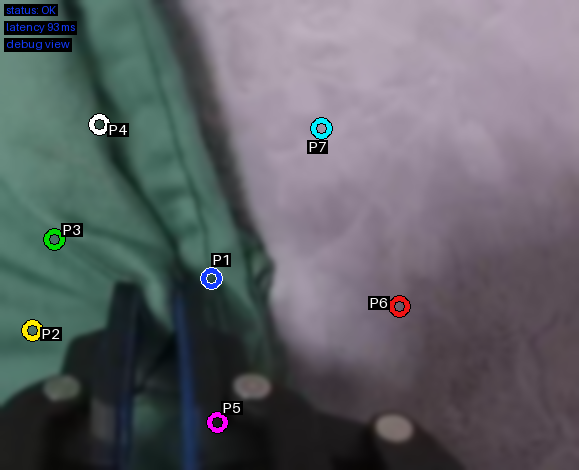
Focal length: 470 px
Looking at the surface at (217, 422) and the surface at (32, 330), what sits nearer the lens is the surface at (217, 422).
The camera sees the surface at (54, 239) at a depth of 4.5 inches.
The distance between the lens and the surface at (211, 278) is 4.4 inches.
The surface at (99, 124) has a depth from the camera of 4.2 inches.
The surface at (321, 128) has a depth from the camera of 4.3 inches.
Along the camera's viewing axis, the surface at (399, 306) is 4.1 inches out.
